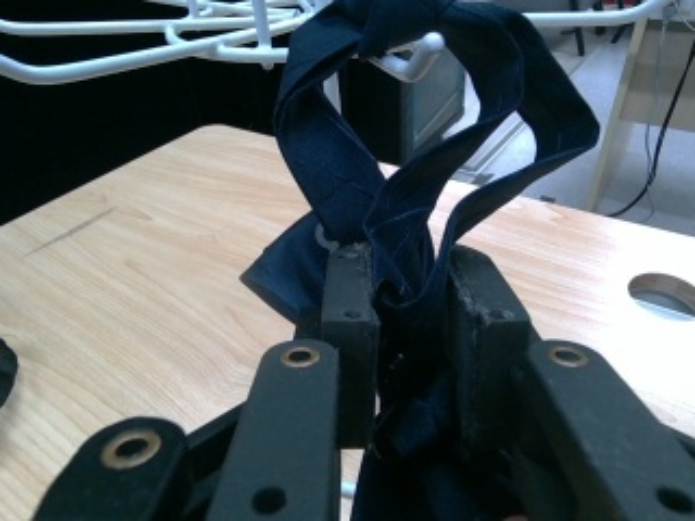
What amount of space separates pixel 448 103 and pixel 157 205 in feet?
5.316

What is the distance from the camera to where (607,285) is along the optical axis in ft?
1.088

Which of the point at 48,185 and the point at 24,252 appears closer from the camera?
the point at 24,252

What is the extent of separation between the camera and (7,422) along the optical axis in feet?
0.943

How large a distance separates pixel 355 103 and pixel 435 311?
143.1 centimetres

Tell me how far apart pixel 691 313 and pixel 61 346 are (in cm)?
42.9

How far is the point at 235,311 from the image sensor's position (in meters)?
0.344

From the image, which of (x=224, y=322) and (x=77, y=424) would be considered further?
(x=224, y=322)

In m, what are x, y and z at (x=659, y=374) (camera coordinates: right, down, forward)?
(0.186, 0.068, 0.271)

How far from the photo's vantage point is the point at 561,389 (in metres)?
0.063

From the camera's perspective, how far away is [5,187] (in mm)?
1018

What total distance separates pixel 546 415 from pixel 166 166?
541 mm

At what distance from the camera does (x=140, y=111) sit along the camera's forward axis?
4.024 feet

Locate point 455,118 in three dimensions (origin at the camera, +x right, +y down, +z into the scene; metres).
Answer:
(0.460, -0.607, 1.993)

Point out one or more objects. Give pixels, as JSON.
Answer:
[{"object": "rack hook", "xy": [420, 51]}, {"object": "navy bow tie", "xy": [402, 233]}]

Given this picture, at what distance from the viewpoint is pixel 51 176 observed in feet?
3.570

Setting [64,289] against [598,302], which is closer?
[598,302]

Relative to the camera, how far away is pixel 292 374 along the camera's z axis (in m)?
0.067
